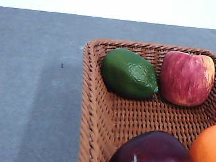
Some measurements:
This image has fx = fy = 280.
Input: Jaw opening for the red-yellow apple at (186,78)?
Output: Roughly 0.068 metres
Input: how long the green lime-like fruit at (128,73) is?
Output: Roughly 0.081 metres
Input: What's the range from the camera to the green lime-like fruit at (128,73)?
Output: Roughly 0.348 metres
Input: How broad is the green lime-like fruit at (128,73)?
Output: Roughly 0.057 metres
